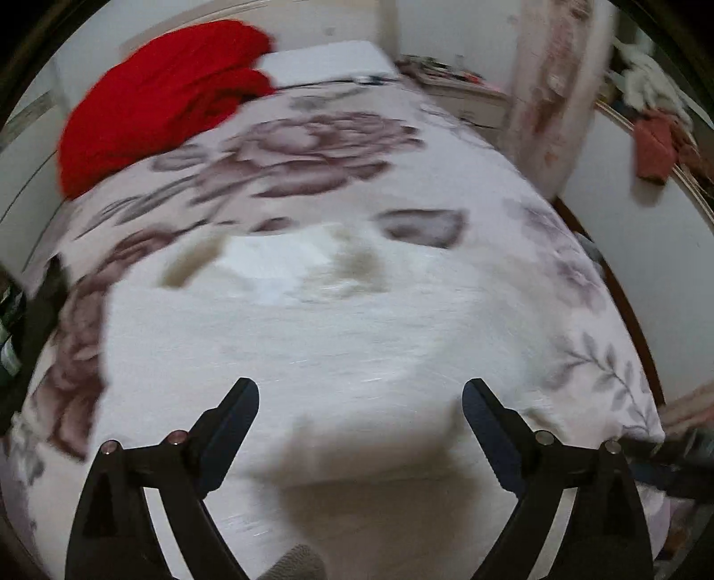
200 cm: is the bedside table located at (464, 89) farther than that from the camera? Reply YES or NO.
NO
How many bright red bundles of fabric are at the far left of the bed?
One
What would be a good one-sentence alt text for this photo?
Black gripper fingers reach toward a white garment spread out on a bed with a floral cover.
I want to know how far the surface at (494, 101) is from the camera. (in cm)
around 103.7 cm
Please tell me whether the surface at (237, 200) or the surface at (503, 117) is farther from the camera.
the surface at (503, 117)
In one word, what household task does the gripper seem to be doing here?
Folding
